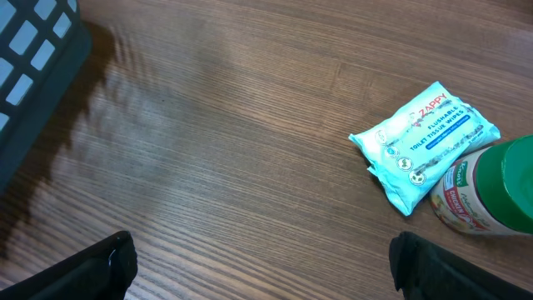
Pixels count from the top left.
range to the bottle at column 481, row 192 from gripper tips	18.1 cm
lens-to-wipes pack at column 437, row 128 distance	24.2 cm
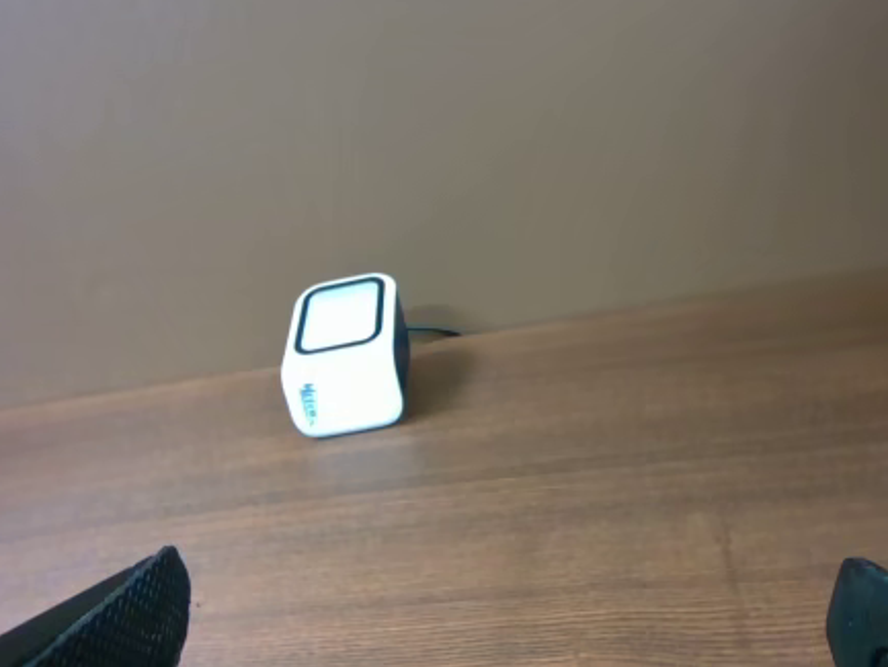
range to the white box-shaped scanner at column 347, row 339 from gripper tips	44.3 cm
